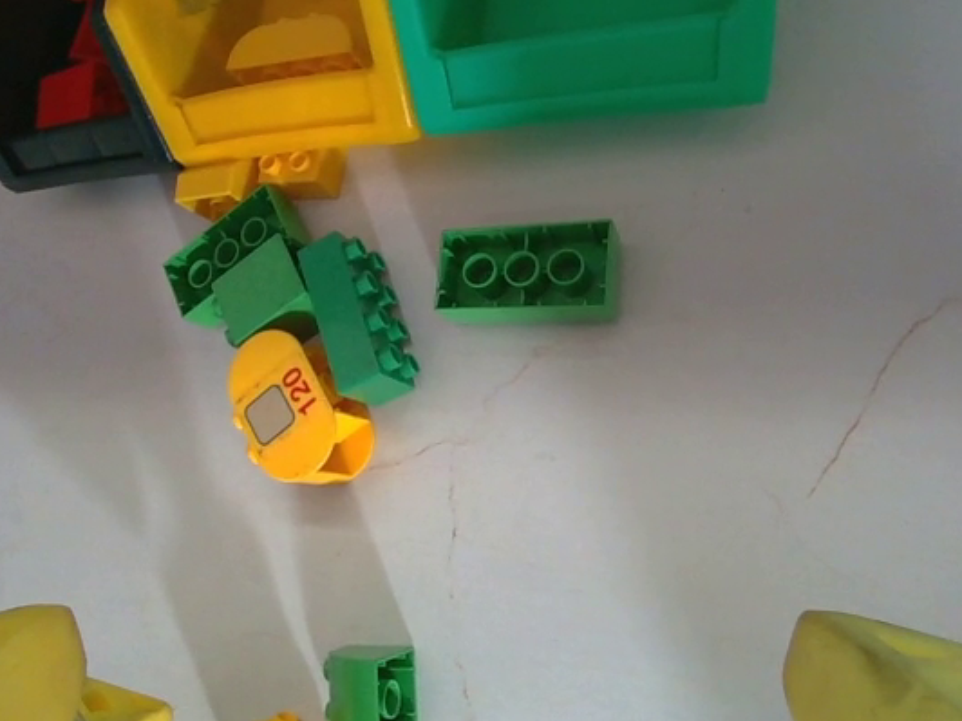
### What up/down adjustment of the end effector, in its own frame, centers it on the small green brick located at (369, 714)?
Down by 133 mm.

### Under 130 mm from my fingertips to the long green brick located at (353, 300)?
No.

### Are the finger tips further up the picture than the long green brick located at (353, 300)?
No.

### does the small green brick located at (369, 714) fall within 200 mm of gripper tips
Yes.

